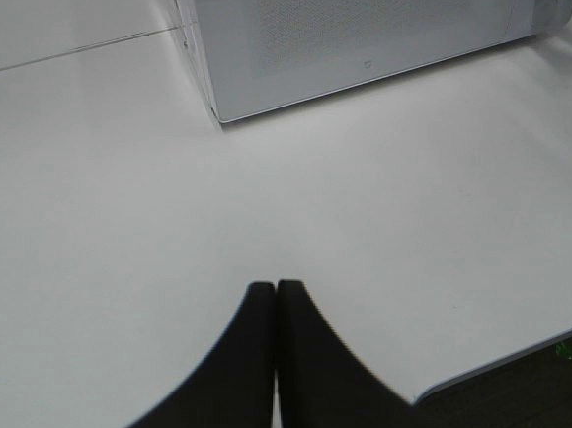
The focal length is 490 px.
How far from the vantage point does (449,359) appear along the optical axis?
1.198 ft

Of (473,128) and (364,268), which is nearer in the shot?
(364,268)

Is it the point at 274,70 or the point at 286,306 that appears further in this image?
the point at 274,70

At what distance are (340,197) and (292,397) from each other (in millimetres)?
391

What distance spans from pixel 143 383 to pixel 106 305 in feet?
0.258

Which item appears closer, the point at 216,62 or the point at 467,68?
the point at 216,62

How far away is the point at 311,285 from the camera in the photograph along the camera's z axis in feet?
1.341

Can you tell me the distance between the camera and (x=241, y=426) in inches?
2.49

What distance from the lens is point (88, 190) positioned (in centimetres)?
49.3

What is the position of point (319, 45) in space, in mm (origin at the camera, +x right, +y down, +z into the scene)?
(34, -169, 485)

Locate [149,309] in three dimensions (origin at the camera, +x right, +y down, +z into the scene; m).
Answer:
(-0.112, 0.078, 0.405)

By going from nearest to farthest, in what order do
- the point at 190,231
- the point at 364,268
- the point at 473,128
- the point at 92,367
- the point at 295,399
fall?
the point at 295,399
the point at 92,367
the point at 364,268
the point at 190,231
the point at 473,128

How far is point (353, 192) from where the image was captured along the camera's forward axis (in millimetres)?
468

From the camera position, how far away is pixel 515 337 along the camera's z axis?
0.372m

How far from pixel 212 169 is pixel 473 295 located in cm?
27.1

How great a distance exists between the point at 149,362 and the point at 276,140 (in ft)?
0.842

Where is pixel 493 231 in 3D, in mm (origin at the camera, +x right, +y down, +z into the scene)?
(179, 15, 431)

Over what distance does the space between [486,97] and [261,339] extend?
1.722ft

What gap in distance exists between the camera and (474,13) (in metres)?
0.524

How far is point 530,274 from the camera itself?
0.403 meters

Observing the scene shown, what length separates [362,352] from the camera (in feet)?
1.220

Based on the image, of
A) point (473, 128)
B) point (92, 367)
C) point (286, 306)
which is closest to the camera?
point (286, 306)

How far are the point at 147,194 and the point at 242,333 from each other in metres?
0.416
